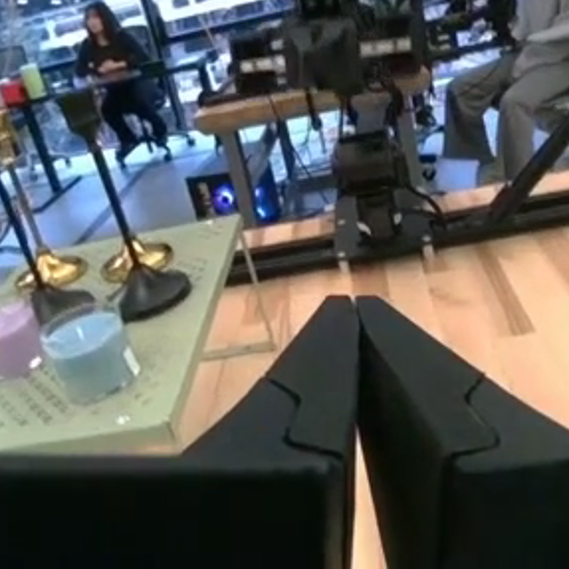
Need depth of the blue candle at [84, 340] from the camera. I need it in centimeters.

In camera coordinates, the blue candle at [84, 340] has a depth of 39.3 centimeters.

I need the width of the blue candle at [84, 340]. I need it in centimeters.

The width of the blue candle at [84, 340] is 4.4 centimeters.

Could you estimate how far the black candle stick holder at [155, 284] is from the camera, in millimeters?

The black candle stick holder at [155, 284] lies at roughly 492 millimeters from the camera.

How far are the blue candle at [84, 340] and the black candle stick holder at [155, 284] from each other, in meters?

As the crow flies, the blue candle at [84, 340] to the black candle stick holder at [155, 284] is 0.105 meters.

